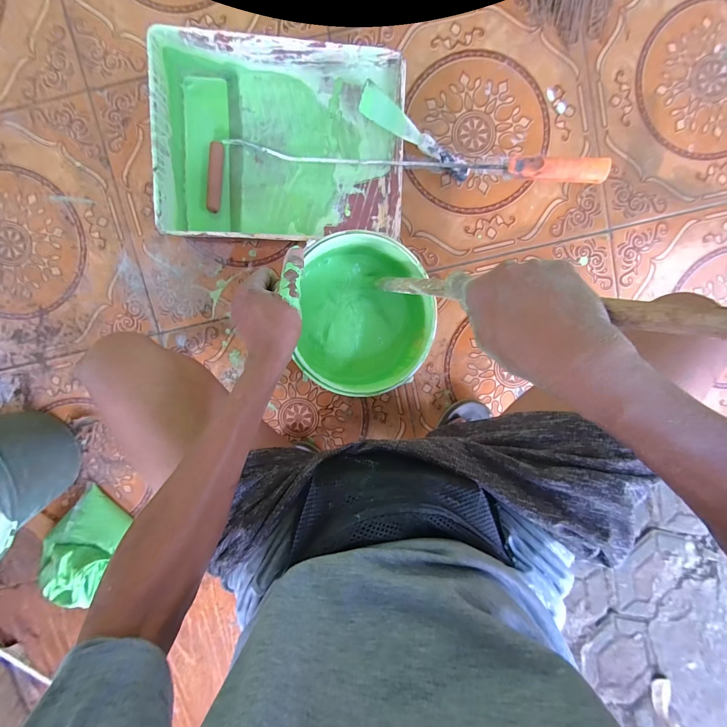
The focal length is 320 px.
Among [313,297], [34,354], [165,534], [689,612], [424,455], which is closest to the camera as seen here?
[165,534]

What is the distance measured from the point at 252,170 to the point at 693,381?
645 mm

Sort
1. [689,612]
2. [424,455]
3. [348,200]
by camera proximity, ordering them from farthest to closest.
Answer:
[689,612]
[348,200]
[424,455]

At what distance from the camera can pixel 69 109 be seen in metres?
0.52

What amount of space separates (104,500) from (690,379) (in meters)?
0.89

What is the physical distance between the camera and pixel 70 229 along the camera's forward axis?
539mm

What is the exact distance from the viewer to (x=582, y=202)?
547mm

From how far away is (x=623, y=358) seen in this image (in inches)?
7.46

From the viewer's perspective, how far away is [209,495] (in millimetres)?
261

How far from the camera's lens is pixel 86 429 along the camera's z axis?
0.58m

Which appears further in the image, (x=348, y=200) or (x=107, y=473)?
(x=107, y=473)

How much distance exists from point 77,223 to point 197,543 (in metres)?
0.59

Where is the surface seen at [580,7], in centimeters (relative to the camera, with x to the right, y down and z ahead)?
(34.2, -56.1, 50.1)

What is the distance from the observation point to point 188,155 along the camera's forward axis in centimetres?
51.7

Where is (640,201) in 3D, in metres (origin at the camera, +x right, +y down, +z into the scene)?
(0.475, -0.279, 0.546)

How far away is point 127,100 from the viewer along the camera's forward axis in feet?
1.71

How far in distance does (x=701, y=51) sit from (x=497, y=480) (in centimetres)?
78.9

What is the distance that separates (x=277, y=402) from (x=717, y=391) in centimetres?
81.6

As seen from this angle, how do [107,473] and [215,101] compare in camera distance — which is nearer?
[215,101]

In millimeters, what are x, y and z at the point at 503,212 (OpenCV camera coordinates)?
(242, -260, 547)

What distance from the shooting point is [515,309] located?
0.22 metres

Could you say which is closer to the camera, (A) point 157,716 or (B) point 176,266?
(A) point 157,716

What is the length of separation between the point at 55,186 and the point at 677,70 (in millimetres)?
1058
